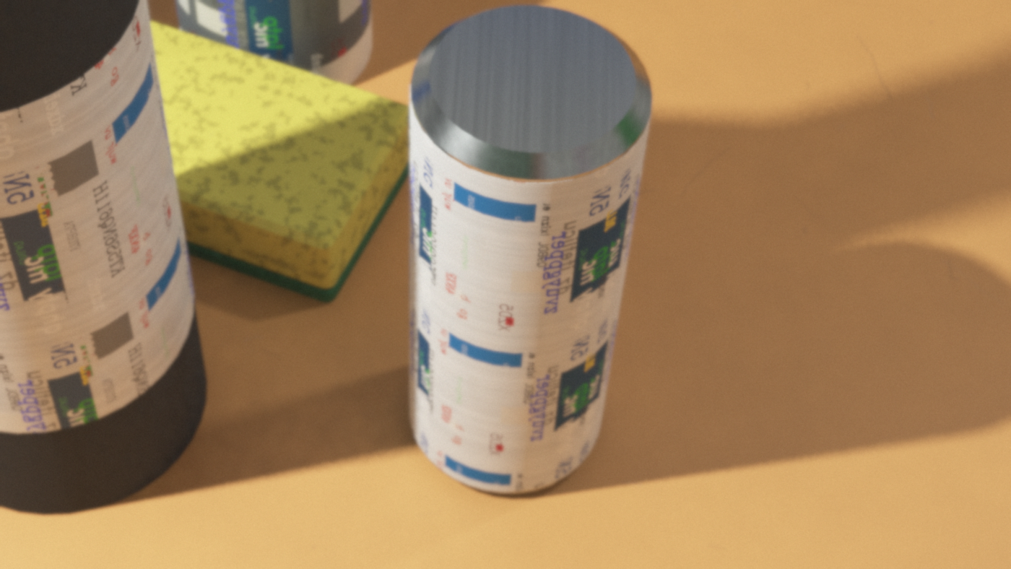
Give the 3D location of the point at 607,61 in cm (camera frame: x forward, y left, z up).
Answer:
(37.4, -2.2, 4.9)

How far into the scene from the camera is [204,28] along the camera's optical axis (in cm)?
52.5

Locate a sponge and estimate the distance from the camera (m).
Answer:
(277,162), 0.493 m

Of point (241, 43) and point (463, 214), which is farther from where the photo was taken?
point (241, 43)

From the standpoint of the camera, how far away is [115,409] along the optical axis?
1.391 ft

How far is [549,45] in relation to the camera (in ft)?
1.234

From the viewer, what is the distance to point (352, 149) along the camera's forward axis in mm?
498

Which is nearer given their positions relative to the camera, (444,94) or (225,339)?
(444,94)

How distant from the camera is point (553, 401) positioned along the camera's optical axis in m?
0.425

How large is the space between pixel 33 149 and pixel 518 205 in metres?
0.100

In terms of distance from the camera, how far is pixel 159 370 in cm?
42.9

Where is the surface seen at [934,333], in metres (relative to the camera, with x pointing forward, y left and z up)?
(0.501, -0.126, -0.014)

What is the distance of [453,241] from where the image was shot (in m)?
0.381

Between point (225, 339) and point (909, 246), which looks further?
point (909, 246)

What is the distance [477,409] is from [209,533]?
0.268 feet

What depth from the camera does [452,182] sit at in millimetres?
366

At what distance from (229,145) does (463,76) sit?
0.146m

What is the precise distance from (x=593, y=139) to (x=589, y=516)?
0.135 m
